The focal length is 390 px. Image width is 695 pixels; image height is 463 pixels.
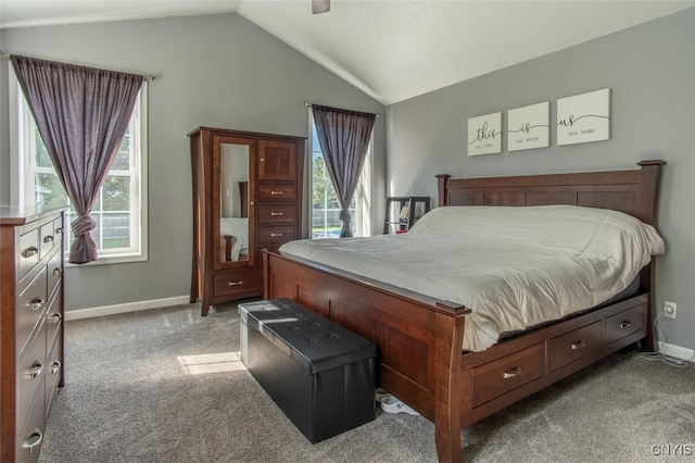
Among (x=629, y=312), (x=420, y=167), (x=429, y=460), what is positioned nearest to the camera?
(x=429, y=460)

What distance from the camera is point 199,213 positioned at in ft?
12.4

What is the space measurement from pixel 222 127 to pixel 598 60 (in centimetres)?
340

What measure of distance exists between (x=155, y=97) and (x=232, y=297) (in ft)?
6.63

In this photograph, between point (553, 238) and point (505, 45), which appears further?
point (505, 45)

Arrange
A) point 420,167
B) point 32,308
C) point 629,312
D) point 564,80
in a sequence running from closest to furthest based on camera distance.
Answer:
1. point 32,308
2. point 629,312
3. point 564,80
4. point 420,167

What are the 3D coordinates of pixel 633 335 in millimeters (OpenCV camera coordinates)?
(1888, 684, 2584)

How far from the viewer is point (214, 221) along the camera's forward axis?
141 inches

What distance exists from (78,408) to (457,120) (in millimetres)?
3936

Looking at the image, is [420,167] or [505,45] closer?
[505,45]

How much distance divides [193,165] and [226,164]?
0.47 m

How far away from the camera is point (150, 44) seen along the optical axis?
144 inches

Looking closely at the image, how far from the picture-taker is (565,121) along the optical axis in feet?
10.5

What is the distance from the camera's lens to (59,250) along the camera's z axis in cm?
212

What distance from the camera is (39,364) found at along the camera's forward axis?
1.48 meters

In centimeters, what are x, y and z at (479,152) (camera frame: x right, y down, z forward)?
(131, -78, 390)

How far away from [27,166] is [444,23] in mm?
3692

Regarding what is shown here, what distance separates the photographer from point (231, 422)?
188 cm

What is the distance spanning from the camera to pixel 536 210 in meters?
2.98

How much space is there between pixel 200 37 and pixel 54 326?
3082 millimetres

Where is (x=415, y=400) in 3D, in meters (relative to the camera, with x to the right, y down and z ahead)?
(0.30, 0.74, 1.72)

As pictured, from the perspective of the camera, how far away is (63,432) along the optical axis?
5.87ft

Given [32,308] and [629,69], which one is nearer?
[32,308]
